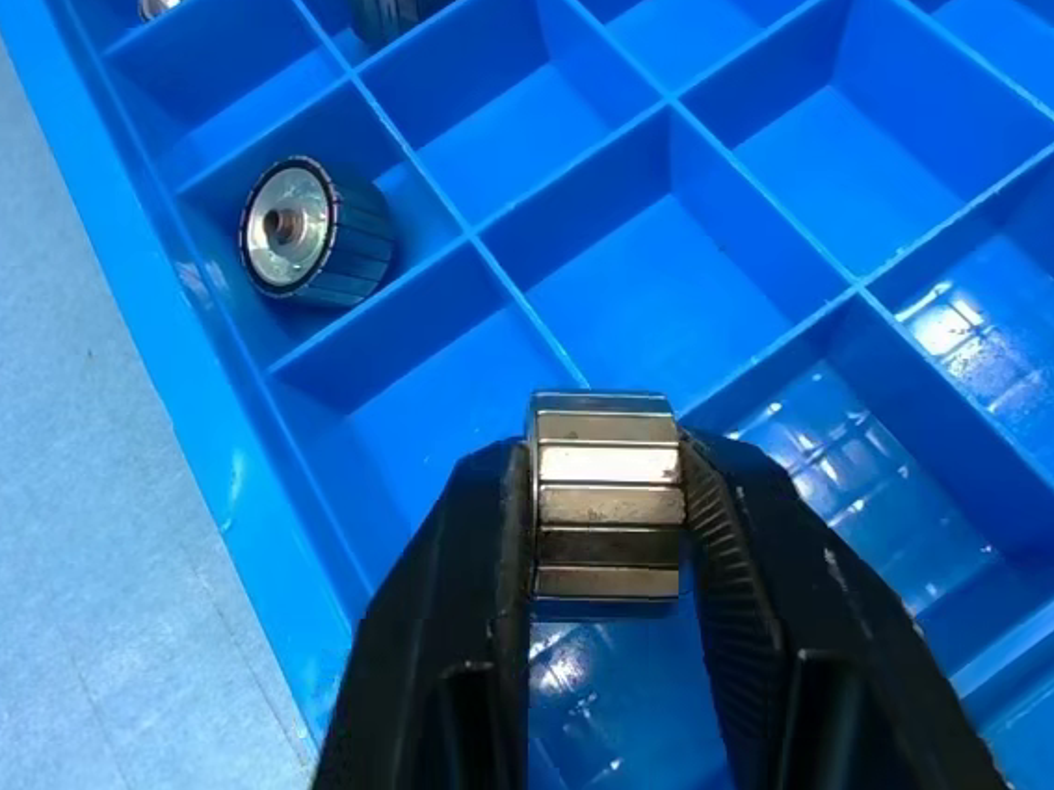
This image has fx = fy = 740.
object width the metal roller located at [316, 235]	3.5 cm.
